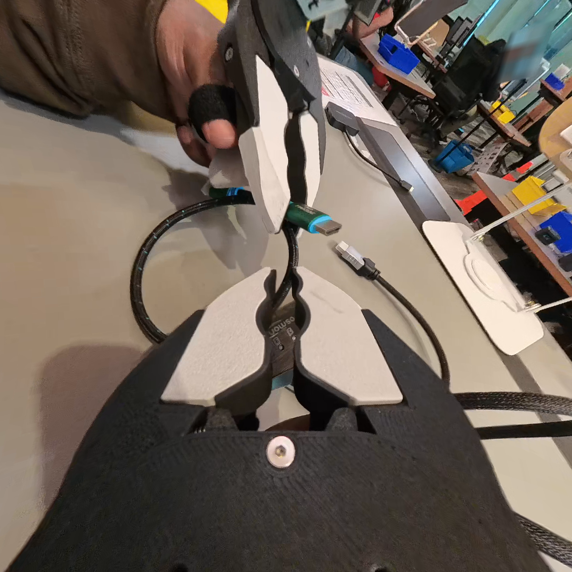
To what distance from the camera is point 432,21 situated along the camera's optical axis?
1.98 metres

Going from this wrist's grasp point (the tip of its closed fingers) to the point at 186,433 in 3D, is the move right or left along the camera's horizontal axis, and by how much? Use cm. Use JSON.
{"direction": "left", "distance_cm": 2.2}

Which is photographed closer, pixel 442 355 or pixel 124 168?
pixel 124 168

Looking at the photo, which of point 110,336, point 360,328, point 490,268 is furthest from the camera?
point 490,268

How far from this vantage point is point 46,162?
18.4cm

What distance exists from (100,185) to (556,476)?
1.704ft

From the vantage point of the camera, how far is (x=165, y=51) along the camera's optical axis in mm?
161

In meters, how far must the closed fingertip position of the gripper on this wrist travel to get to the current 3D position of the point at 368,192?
0.30

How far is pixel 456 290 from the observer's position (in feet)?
1.14

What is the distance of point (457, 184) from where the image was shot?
11.214ft

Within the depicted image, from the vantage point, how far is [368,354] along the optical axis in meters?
0.08

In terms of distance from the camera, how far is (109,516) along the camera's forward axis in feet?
0.14

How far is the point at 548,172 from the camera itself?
14.522 feet

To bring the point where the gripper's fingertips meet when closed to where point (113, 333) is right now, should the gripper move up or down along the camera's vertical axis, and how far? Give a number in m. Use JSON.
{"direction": "down", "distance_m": 0.039}

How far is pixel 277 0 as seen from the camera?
14.2 cm

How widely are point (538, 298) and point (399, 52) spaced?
1983 mm

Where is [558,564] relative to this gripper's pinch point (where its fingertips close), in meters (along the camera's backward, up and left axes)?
(-0.059, -0.244, -0.231)

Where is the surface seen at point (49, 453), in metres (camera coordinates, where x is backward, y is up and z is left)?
(-0.117, -0.082, 0.116)

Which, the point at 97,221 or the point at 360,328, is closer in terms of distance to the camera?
the point at 360,328

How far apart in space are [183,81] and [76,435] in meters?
0.23

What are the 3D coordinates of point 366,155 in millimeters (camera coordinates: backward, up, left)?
(-433, 236, -146)

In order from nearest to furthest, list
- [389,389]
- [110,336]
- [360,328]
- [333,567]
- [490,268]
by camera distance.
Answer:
1. [333,567]
2. [389,389]
3. [360,328]
4. [110,336]
5. [490,268]

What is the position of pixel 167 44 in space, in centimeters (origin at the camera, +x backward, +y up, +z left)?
(-15.9, 16.0, 7.8)

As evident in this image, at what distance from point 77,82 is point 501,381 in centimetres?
51.0

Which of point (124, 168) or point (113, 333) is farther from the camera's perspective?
point (124, 168)

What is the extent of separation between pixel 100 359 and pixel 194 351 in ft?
0.35

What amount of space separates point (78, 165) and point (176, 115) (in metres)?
0.09
